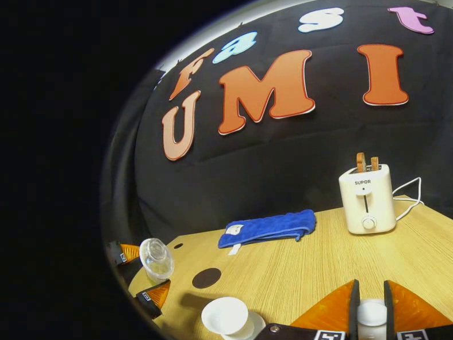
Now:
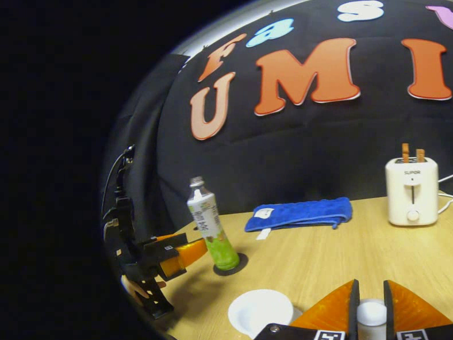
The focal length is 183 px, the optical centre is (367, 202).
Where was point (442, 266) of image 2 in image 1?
[395, 272]
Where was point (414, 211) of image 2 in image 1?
[369, 220]
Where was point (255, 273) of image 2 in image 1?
[226, 286]
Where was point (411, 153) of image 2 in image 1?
[367, 161]
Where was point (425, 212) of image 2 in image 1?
[381, 220]
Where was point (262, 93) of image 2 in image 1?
[224, 112]
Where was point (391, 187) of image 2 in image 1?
[345, 198]
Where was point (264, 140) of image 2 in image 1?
[229, 158]
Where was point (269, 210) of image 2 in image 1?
[239, 227]
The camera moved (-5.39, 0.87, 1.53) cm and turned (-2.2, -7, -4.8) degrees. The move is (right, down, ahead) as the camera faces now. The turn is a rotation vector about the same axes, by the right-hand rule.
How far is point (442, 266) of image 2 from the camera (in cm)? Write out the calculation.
Match in image 1: (395, 272)
Lens distortion: too large to triangulate
Estimated depth ≈ 27.1 cm
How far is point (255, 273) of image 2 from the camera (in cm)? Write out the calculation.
Match in image 1: (226, 286)
Lens distortion: too large to triangulate
Estimated depth ≈ 27.9 cm
